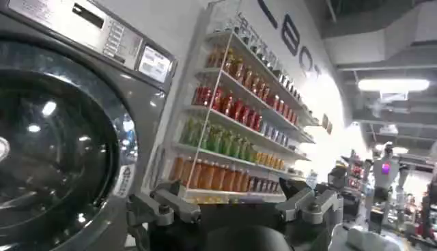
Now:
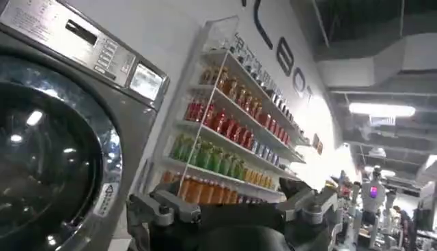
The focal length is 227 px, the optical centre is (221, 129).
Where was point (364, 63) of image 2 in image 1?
[374, 37]
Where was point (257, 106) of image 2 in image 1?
[264, 87]
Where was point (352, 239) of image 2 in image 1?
[364, 216]
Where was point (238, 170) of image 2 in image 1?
[248, 153]
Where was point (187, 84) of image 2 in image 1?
[193, 68]
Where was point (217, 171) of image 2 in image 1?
[227, 154]
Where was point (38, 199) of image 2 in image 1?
[60, 185]
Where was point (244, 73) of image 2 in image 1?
[249, 54]
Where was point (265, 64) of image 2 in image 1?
[270, 44]
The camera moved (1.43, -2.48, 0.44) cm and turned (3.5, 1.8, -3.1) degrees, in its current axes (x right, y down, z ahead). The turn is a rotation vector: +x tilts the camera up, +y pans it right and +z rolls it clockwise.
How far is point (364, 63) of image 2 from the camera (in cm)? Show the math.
Match in image 1: (374, 37)
Lens distortion: small
Corrected for the turn = (374, 37) rotated by (-3.5, -1.8, 3.1) degrees = (365, 62)
Parallax in x = 365 − 364 = 1 px, too small to triangulate
Depth by eye ≈ 419.9 cm
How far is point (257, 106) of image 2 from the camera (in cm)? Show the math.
Match in image 1: (264, 87)
Lens distortion: small
Corrected for the turn = (264, 87) rotated by (-3.5, -1.8, 3.1) degrees = (258, 104)
Parallax in y = 104 − 106 = -2 px, too small to triangulate
Depth by eye ≈ 241.9 cm
